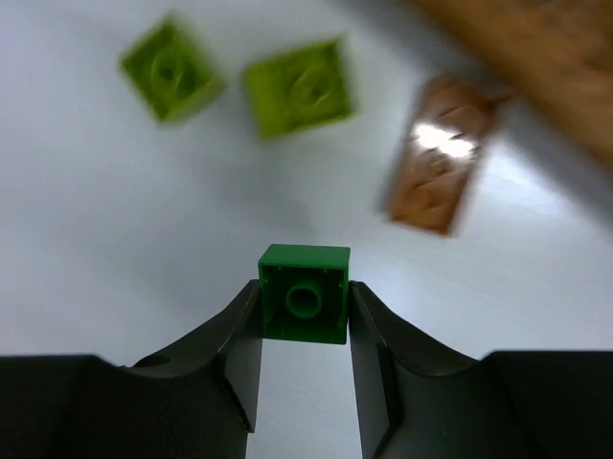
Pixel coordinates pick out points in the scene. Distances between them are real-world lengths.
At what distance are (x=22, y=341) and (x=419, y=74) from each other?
0.924ft

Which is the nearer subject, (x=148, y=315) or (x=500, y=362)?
(x=500, y=362)

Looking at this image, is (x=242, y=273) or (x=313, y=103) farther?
(x=242, y=273)

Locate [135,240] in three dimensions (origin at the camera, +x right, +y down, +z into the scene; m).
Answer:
(-0.099, 0.003, 0.209)

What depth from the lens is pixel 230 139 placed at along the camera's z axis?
0.187m

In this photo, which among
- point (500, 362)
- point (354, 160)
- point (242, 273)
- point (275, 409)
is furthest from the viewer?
point (275, 409)

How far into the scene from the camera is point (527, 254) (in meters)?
0.185

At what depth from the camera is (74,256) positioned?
0.217 m

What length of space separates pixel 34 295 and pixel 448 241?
0.244m

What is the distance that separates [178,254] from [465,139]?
15.8 cm

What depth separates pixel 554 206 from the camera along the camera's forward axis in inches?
6.99

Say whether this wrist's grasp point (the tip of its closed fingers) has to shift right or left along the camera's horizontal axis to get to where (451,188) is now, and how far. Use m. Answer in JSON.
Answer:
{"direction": "right", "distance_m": 0.067}

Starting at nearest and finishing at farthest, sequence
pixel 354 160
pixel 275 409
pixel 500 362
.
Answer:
pixel 500 362, pixel 354 160, pixel 275 409

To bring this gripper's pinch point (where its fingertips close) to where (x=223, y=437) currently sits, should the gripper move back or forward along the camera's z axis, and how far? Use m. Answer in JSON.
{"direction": "back", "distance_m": 0.076}

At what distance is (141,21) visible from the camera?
0.582 ft

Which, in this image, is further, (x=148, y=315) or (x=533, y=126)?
(x=148, y=315)

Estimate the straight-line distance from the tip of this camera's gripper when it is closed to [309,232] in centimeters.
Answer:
5.2

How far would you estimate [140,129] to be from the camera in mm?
192

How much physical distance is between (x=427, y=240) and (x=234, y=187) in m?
0.102

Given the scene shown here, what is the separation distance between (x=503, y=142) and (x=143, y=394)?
17.9 cm

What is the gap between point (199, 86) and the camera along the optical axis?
164mm

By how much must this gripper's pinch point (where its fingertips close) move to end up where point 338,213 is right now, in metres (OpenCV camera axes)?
(0.015, -0.032, 0.042)

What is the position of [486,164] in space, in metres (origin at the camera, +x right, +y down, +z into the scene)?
(0.081, -0.033, 0.176)

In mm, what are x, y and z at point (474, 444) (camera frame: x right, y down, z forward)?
(19, 25, 45)

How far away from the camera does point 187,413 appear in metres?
0.054

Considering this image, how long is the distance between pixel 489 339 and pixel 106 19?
9.91 inches

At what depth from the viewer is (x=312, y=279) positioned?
13.7 centimetres
